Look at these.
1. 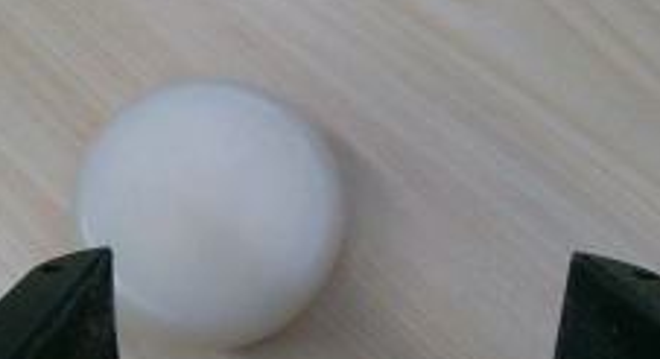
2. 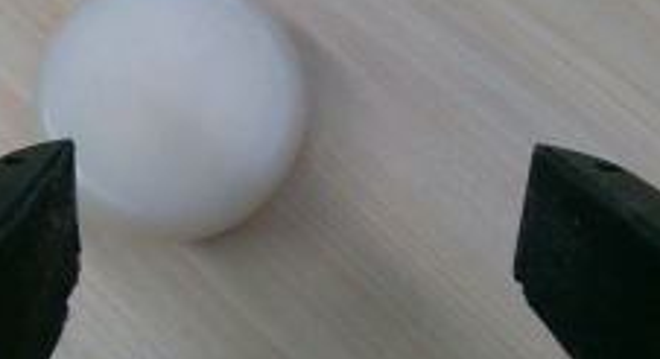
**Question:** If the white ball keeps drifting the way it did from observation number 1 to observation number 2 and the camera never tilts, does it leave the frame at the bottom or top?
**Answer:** top

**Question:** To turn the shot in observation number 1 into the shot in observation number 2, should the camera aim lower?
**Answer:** yes

